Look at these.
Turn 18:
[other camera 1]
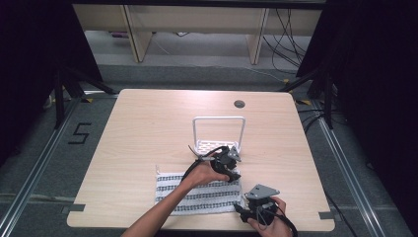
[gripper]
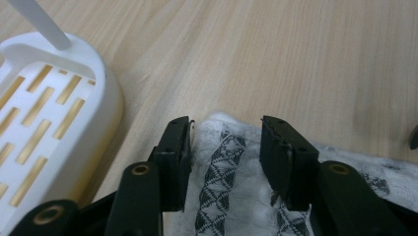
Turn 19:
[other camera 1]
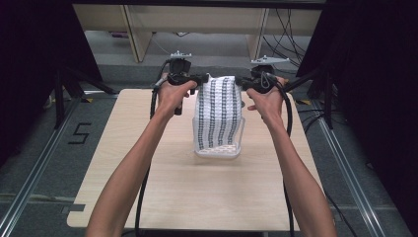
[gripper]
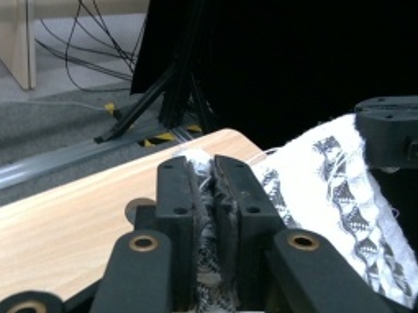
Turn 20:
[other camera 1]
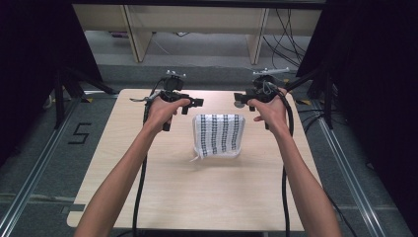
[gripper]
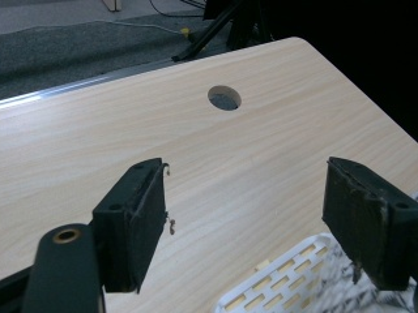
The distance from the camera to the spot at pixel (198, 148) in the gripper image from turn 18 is 11.0 centimetres.
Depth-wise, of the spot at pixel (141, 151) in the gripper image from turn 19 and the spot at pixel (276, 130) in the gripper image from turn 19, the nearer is the spot at pixel (276, 130) in the gripper image from turn 19.
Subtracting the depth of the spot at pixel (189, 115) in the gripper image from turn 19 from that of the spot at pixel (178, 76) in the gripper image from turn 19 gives -28.3 centimetres.
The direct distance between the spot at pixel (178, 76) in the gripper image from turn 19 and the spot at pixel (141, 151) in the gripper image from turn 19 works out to 33.9 centimetres.
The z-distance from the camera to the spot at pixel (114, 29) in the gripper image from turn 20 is 139.2 centimetres.
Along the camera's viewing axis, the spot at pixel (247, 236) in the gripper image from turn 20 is 29.7 centimetres out.
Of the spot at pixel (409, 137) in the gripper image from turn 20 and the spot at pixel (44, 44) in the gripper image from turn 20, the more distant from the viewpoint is the spot at pixel (44, 44) in the gripper image from turn 20.
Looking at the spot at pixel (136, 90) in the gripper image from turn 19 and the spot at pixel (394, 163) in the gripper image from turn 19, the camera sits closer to the spot at pixel (394, 163) in the gripper image from turn 19.
